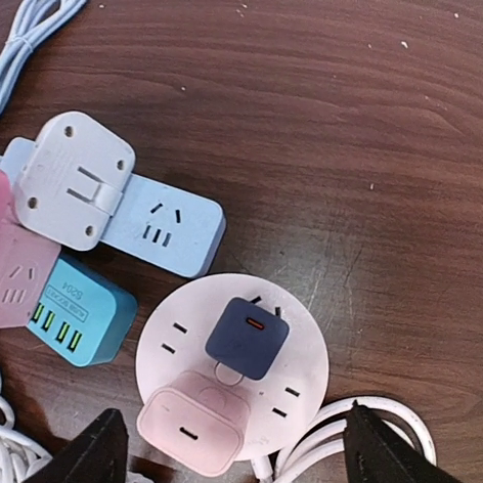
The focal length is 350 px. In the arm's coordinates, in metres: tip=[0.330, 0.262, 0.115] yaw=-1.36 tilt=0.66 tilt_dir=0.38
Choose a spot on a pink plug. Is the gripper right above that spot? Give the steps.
Pink plug: pixel (194, 420)
Where the gripper would land: (255, 386)
Error right in the picture: about -0.021 m
Error up in the picture: about -0.007 m
Picture right, in the arm's axes = (cos(yaw), sin(yaw)) = (cos(-1.36), sin(-1.36)) = (0.209, -0.978)
Picture up, in the arm's axes = (-sin(yaw), cos(yaw)) = (0.978, 0.209)
Move = error right * picture right + error up * picture up = -0.021 * (0.209, -0.978) + (-0.007) * (0.978, 0.209) = (-0.011, 0.019) m
New position = tip + move = (0.330, 0.262) + (-0.011, 0.019) = (0.319, 0.281) m
Distance to move = sqrt((-0.011)^2 + 0.019^2) = 0.022 m
Lined up (within 0.02 m)? 0.022 >= 0.02, so no
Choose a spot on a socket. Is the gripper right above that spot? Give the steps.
Socket: pixel (284, 399)
Where the gripper would land: (255, 386)
Error right in the picture: about 0.015 m
Error up in the picture: about -0.008 m
Picture right, in the arm's axes = (cos(yaw), sin(yaw)) = (cos(-1.36), sin(-1.36)) = (0.209, -0.978)
Picture up, in the arm's axes = (-sin(yaw), cos(yaw)) = (0.978, 0.209)
Move = error right * picture right + error up * picture up = 0.015 * (0.209, -0.978) + (-0.008) * (0.978, 0.209) = (-0.005, -0.016) m
New position = tip + move = (0.330, 0.262) + (-0.005, -0.016) = (0.325, 0.246) m
Distance to move = sqrt((-0.005)^2 + (-0.016)^2) = 0.017 m
Lined up (within 0.02 m)? 0.017 < 0.02, so yes
